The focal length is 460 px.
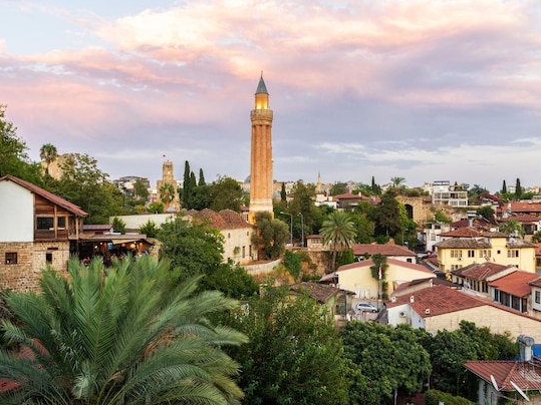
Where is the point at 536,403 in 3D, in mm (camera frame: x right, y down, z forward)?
(9503, 7190, 16361)

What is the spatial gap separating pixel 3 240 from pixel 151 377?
1436 cm

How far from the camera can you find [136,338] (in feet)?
28.5

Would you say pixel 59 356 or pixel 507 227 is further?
pixel 507 227

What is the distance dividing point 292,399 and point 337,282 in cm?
3514

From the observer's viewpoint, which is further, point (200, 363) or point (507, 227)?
point (507, 227)

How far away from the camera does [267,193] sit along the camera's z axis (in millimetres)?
67574

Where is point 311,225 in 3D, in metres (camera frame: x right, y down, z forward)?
(6.36, 3.49, 71.07)

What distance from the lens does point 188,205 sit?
76.8m

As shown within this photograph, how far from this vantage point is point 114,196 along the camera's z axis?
1926 inches

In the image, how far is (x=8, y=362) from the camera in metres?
8.65

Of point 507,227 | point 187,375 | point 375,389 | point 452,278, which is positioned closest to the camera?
point 187,375

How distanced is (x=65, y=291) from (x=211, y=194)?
6412cm

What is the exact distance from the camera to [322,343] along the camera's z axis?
48.1ft

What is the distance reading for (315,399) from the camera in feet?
42.3

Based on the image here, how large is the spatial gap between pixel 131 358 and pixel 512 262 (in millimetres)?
48831

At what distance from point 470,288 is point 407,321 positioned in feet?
46.3

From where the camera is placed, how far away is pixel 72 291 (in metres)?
9.91

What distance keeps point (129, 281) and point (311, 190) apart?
61337mm

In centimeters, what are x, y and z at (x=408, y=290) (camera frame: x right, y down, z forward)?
(1130, 722, 3774)

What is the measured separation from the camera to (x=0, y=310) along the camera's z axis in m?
16.9

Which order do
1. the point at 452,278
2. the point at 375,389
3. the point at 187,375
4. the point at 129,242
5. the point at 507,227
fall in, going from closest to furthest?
the point at 187,375 < the point at 375,389 < the point at 129,242 < the point at 452,278 < the point at 507,227

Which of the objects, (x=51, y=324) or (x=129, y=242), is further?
(x=129, y=242)
